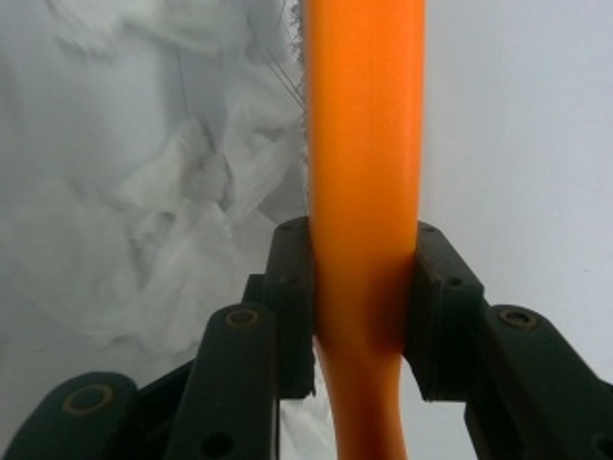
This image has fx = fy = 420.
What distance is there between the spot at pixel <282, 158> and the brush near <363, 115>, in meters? around 0.095 m
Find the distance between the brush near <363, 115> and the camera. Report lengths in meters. around 0.079 m
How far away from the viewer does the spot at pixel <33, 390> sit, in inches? around 6.0 in
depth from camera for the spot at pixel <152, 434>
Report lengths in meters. around 0.063 m
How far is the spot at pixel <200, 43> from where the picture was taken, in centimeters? around 16.0 cm
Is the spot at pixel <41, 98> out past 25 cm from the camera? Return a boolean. false
